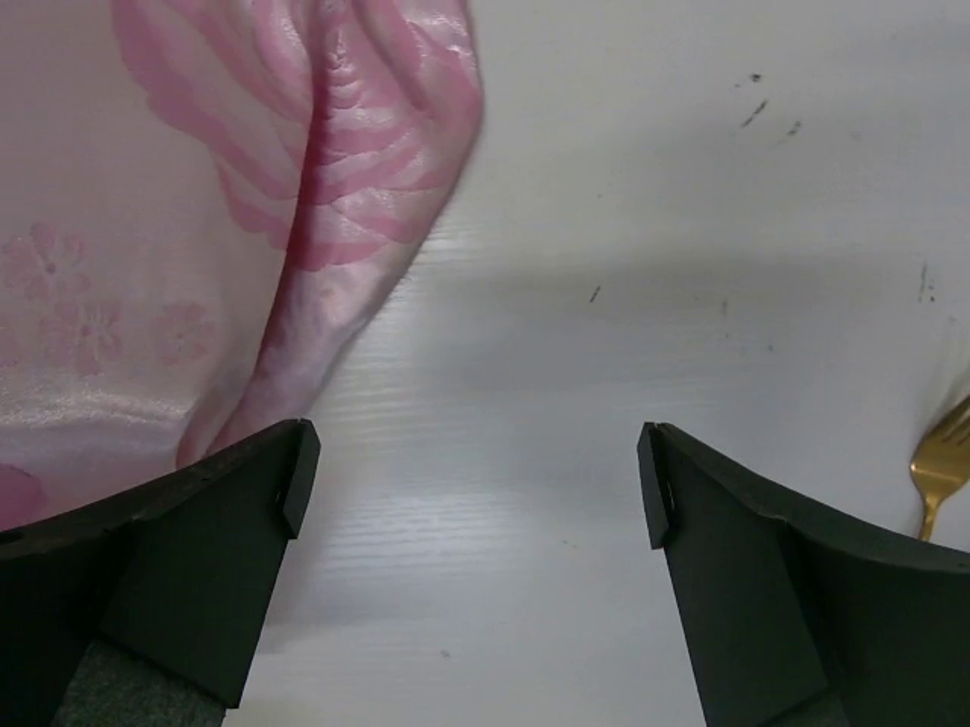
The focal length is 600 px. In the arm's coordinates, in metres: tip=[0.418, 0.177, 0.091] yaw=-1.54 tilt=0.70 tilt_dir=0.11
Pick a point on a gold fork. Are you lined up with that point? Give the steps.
Gold fork: at (941, 461)
Where the gripper would land if lowered straight down: (496, 379)
Error right in the picture ≈ 0.166 m
Error up in the picture ≈ -0.031 m
Picture right, in the arm's axes = (cos(yaw), sin(yaw)) = (cos(-1.54), sin(-1.54)) = (0.031, -1.000)
Picture up, in the arm's axes = (-sin(yaw), cos(yaw)) = (1.000, 0.031)
Move = error right × picture right + error up × picture up = 0.166 × (0.031, -1.000) + (-0.031) × (1.000, 0.031) = (-0.026, -0.167) m
Goal = tip + move = (0.418, 0.177) + (-0.026, -0.167) = (0.392, 0.010) m
Length of the move = √((-0.026)² + (-0.167)²) = 0.169 m
Lined up (within 0.02 m)? 0.169 ≥ 0.02, so no
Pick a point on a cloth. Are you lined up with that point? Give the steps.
Cloth: at (231, 170)
Where the gripper would land if lowered straight down: (496, 379)
Error right in the picture ≈ -0.075 m
Error up in the picture ≈ 0.068 m
Picture right, in the arm's axes = (cos(yaw), sin(yaw)) = (cos(-1.54), sin(-1.54)) = (0.031, -1.000)
Picture up, in the arm's axes = (-sin(yaw), cos(yaw)) = (1.000, 0.031)
Move = error right × picture right + error up × picture up = -0.075 × (0.031, -1.000) + 0.068 × (1.000, 0.031) = (0.066, 0.077) m
Goal = tip + move = (0.418, 0.177) + (0.066, 0.077) = (0.484, 0.254) m
Length of the move = √(0.066² + 0.077²) = 0.101 m
Lined up (within 0.02 m)? 0.101 ≥ 0.02, so no
